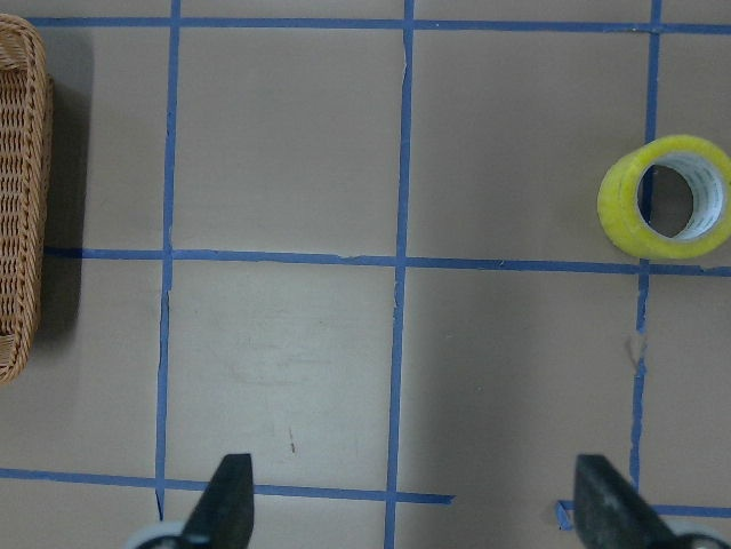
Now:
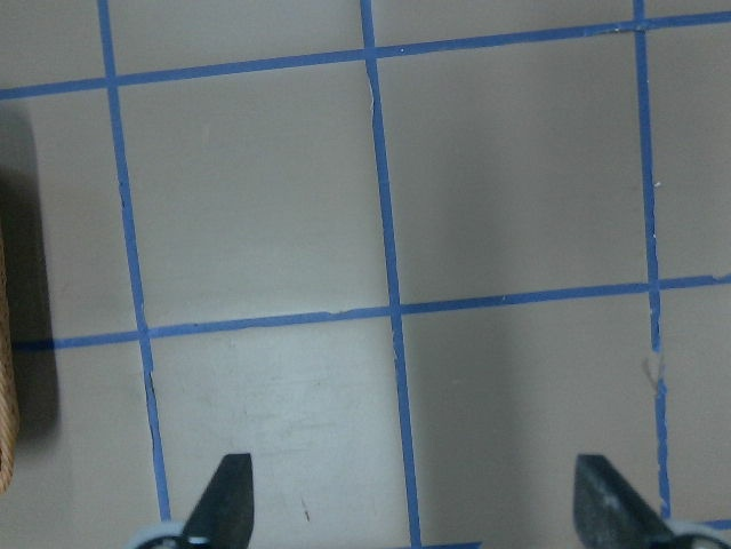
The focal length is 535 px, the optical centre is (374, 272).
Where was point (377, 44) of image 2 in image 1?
[416, 16]
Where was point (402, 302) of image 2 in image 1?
[408, 255]
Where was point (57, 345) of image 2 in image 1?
[87, 255]
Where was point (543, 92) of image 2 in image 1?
[560, 78]
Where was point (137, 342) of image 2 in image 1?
[160, 261]
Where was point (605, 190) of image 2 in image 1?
[608, 174]
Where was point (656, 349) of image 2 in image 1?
[640, 330]
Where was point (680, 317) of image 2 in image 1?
[666, 302]
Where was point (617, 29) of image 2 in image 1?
[634, 29]
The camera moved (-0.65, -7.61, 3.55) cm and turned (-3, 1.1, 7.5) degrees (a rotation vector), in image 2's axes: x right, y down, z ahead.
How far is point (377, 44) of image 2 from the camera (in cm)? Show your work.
In image 1: (416, 16)
Lens distortion: small
Without the rotation = (416, 16) rotated by (3, -1.1, -7.5) degrees = (370, -22)
Parallax in y = -22 - 44 = -66 px
Pixels from centre = -22 - 272 = -294 px
Depth = (focal length * move down - pixels from centre * move ahead) / parallax = (535 * (-7.61) - (-294) * 3.55) / (-66) = (-4071.35 - (-1043.7)) / (-66) = -3027.65 / (-66) = 45.9 cm
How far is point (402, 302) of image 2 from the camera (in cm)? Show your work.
In image 1: (408, 255)
Lens distortion: small
Without the rotation = (408, 255) rotated by (3, -1.1, -7.5) degrees = (393, 223)
Parallax in y = 223 - 302 = -79 px
Pixels from centre = 223 - 272 = -49 px
Depth = (focal length * move down - pixels from centre * move ahead) / parallax = (535 * (-7.61) - (-49) * 3.55) / (-79) = (-4071.35 - (-173.95)) / (-79) = -3897.4 / (-79) = 49.3 cm
